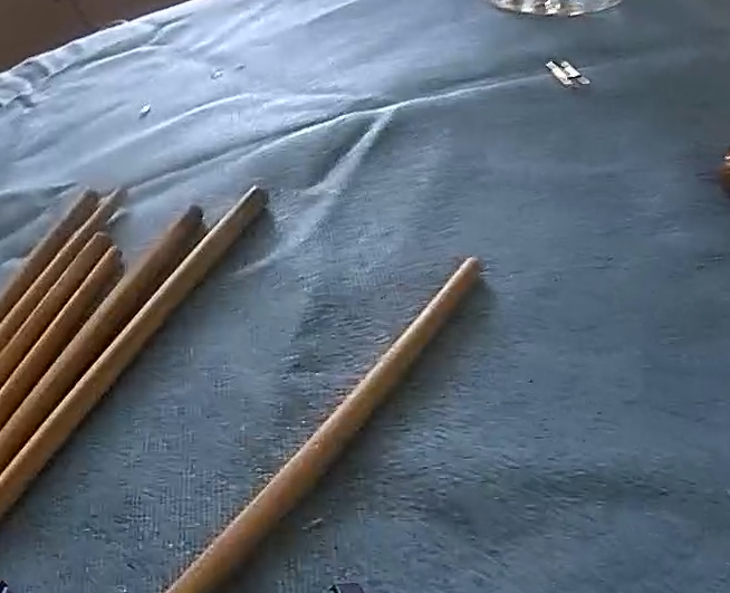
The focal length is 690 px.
I'm checking: the point at (371, 499) further than 200 millimeters from the camera?
Answer: no
between the point at (181, 338) and the point at (266, 160) which is further from camera
Answer: the point at (266, 160)
Camera distance of the point at (671, 296)?
Answer: 167 millimeters
